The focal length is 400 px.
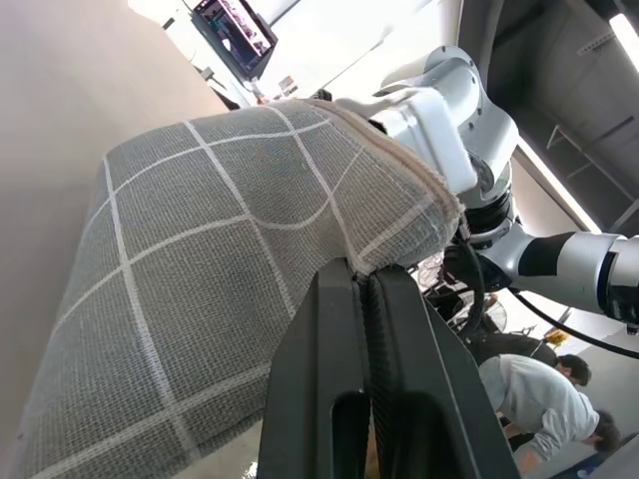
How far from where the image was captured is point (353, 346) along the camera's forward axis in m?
0.06

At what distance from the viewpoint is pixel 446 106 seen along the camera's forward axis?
5.82 inches

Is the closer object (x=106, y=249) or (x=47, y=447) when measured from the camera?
(x=47, y=447)

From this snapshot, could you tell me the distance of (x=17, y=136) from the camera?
176mm

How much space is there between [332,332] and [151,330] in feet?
0.17

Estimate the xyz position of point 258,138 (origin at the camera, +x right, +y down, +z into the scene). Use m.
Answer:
(-0.022, -0.037, 0.139)

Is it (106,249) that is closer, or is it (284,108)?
(106,249)

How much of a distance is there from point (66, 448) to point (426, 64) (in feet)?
0.80

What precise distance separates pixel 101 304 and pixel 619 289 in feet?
1.10

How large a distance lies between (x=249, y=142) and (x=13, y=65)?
6.78 inches

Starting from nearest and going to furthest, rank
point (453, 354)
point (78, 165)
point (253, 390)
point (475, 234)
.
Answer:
point (453, 354) → point (253, 390) → point (78, 165) → point (475, 234)

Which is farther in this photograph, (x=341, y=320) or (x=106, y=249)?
(x=106, y=249)

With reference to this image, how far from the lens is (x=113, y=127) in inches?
10.40

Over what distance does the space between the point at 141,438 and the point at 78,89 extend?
0.845 feet

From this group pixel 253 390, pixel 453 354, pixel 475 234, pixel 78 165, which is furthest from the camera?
pixel 475 234

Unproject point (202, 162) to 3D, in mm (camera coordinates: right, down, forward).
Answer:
(-40, -27, 132)

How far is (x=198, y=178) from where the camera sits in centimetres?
12.7

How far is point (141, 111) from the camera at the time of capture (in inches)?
12.83

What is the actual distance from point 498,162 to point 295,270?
203 mm

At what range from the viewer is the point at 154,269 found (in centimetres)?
10.6

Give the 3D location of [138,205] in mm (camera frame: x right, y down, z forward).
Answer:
(-57, -11, 122)

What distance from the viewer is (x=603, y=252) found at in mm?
299

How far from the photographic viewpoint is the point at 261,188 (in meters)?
0.13
